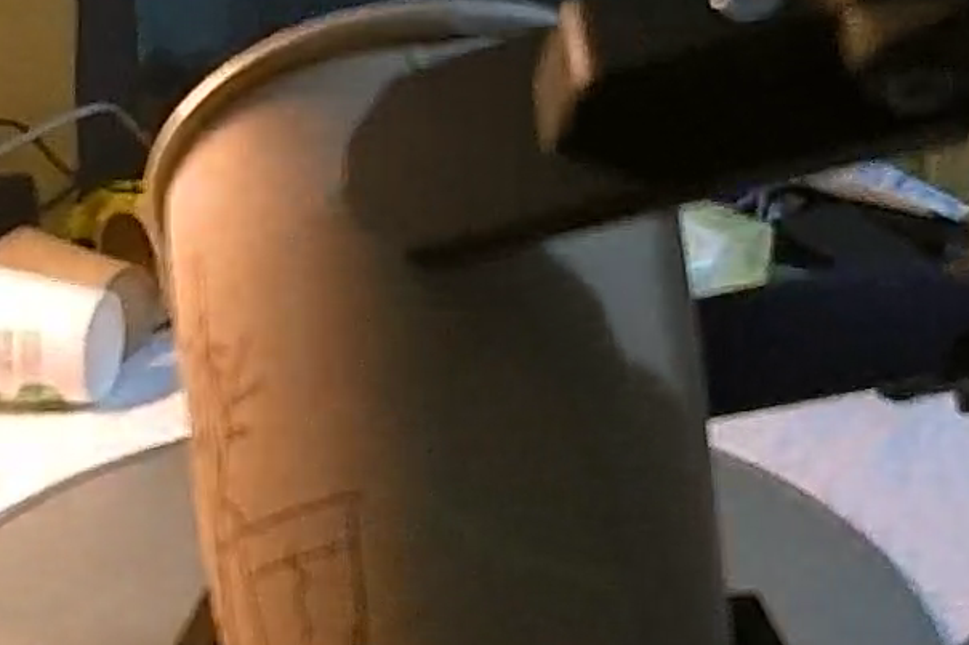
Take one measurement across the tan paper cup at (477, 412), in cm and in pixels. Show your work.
Real size ~ 5.3 cm
Opposite edges: (193, 457), (700, 378)
Size in the image = sqrt((700 - 193)**2 + (457 - 378)**2) = 513 px
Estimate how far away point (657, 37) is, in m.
0.07
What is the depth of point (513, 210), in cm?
7.9
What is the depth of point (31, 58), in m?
0.53
